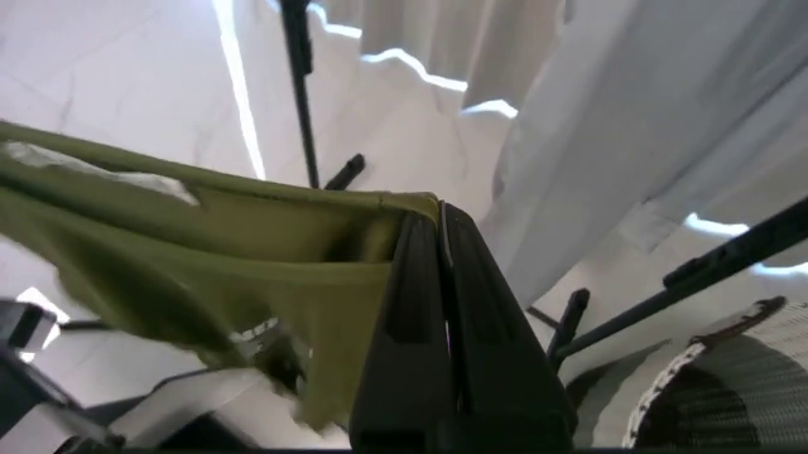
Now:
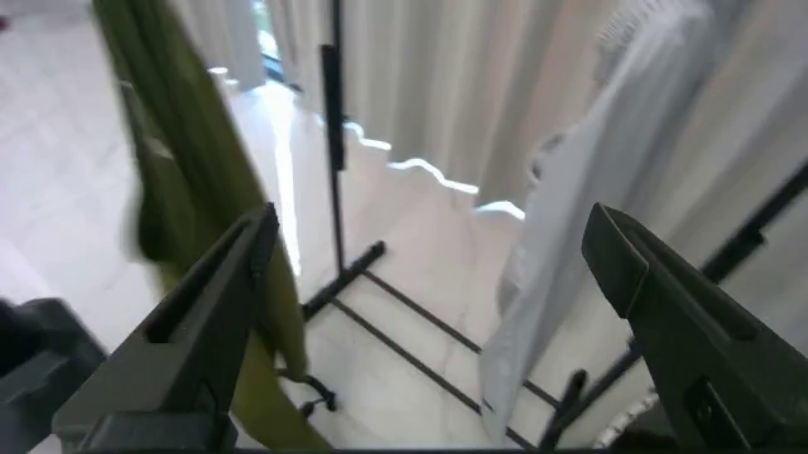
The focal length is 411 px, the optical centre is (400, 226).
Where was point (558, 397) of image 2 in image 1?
[559, 319]
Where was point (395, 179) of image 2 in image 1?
[370, 76]
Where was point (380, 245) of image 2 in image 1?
[359, 159]
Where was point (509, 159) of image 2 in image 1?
[506, 49]
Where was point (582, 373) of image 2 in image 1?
[585, 293]
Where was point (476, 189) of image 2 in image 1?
[465, 86]
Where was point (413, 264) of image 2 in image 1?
[397, 179]
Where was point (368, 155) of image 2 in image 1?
[334, 46]
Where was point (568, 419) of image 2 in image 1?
[574, 349]
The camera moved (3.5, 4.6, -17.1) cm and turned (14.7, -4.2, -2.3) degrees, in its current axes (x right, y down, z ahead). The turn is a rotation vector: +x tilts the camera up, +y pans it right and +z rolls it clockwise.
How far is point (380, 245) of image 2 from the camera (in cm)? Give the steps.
In image 1: (359, 159)
Lens distortion: small
Without the rotation = (359, 159) rotated by (-14.7, 4.2, 2.3) degrees = (390, 264)
Shift in y = 264 - 245 = 19 px
Pixels from centre = 264 - 226 = 38 px
Depth = (focal length * move down - pixels from centre * move ahead) / shift = (411 * 4.6 - 38 * (-17.1)) / 19 = (1890.6 - (-649.8)) / 19 = 2540.4 / 19 = 133.7 cm
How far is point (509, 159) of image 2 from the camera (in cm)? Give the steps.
In image 1: (506, 49)
Lens distortion: small
Without the rotation = (506, 49) rotated by (-14.7, 4.2, 2.3) degrees = (535, 166)
Shift in x = 535 - 509 = 26 px
Pixels from centre = 535 - 400 = 135 px
Depth = (focal length * move right - pixels from centre * move ahead) / shift = (411 * 3.5 - 135 * (-17.1)) / 26 = (1438.5 - (-2308.5)) / 26 = 3747 / 26 = 144.1 cm
